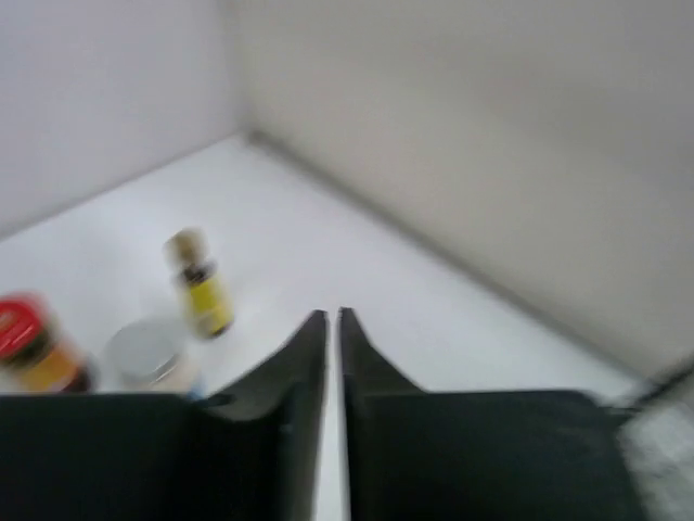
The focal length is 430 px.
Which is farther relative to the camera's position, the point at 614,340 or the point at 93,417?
the point at 614,340

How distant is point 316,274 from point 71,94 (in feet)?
1.422

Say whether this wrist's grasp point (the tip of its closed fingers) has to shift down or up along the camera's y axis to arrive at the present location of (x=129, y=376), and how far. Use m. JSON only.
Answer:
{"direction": "down", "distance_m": 0.069}

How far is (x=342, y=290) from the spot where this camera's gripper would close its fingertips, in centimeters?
42.7

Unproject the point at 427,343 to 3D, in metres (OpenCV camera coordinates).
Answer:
(0.097, 0.098, 0.527)

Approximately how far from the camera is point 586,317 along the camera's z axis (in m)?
0.548

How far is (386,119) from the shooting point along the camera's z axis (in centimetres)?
62.0

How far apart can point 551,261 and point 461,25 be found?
0.987ft

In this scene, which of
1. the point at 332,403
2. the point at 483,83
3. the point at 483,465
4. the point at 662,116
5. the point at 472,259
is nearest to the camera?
the point at 483,465

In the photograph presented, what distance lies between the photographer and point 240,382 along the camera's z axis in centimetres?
8.7

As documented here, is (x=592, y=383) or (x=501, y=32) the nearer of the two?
(x=501, y=32)

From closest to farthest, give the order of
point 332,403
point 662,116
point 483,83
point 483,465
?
point 483,465
point 332,403
point 662,116
point 483,83

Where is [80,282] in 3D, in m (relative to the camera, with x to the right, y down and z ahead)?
(-0.356, 0.025, 0.564)

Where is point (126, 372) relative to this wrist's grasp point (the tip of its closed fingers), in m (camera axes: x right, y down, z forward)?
(-0.168, 0.066, 0.181)

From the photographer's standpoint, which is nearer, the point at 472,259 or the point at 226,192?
the point at 472,259

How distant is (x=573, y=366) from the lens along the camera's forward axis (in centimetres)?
51.5

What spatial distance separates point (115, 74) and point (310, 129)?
0.309 meters

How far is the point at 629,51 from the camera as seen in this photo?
377mm

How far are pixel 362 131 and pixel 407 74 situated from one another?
5.19 inches

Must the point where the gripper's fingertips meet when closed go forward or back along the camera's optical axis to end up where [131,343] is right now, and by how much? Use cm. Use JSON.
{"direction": "forward", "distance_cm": 19.4}

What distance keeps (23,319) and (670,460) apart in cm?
64.7

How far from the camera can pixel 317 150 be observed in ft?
2.535

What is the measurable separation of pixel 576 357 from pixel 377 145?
1.319 feet

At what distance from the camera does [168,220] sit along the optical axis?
0.650 m

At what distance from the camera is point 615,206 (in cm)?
45.4

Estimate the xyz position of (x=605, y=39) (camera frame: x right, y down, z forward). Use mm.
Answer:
(233, -203, 384)

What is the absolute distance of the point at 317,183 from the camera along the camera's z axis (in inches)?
28.60
